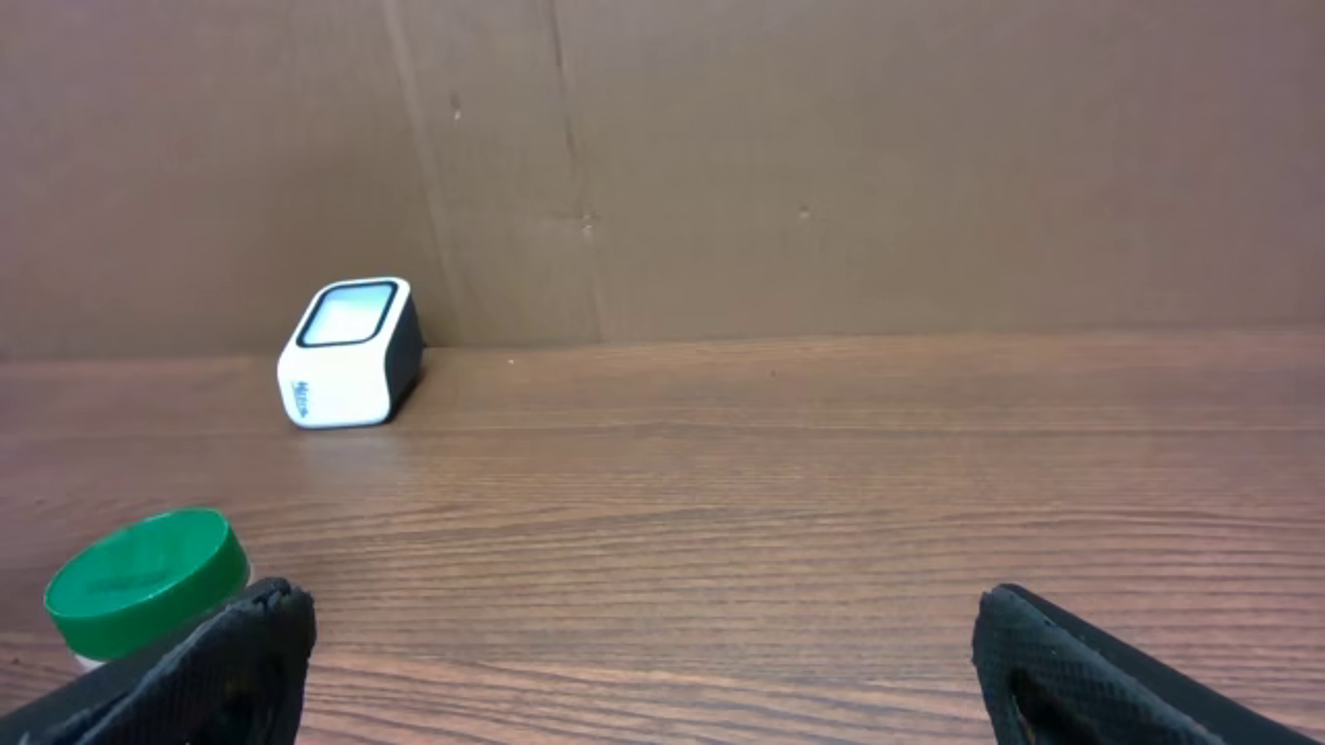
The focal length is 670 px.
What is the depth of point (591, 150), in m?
0.585
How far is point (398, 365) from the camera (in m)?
0.566
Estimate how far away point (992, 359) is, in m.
0.551
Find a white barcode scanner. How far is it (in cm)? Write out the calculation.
Position in the image: (346, 369)
Edge pixels: (281, 357), (421, 348)
Size in the image = sqrt((421 - 281)^2 + (357 - 348)^2) = 140 px
Physical size: about 11.2 cm
Depth = focal length * physical size / size in the image = 670 * 11.2 / 140 = 53.6 cm
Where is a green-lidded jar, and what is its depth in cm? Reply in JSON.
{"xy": [162, 570], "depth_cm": 27.4}
